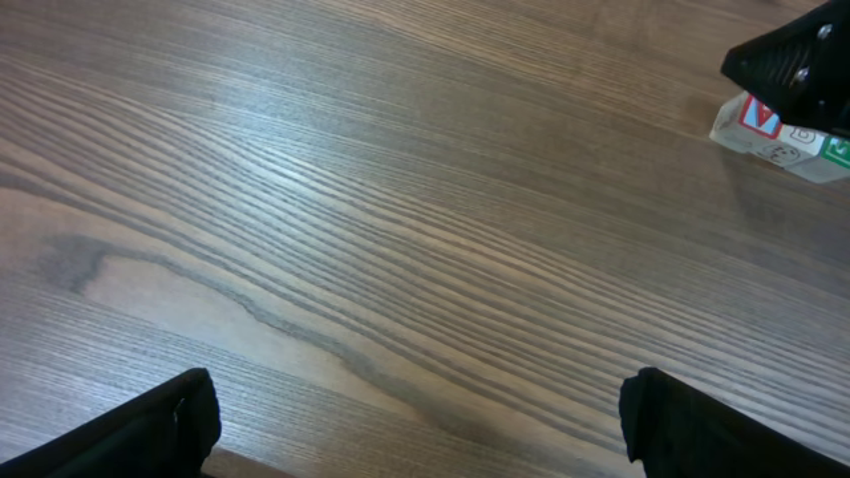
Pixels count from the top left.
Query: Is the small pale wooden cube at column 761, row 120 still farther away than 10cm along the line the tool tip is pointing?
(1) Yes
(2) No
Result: (1)
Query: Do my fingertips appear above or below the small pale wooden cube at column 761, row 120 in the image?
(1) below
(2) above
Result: (1)
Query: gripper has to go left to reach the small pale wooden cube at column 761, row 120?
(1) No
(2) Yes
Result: (1)
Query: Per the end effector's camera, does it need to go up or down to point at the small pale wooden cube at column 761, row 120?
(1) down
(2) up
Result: (2)
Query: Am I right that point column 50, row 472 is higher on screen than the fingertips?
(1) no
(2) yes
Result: (1)
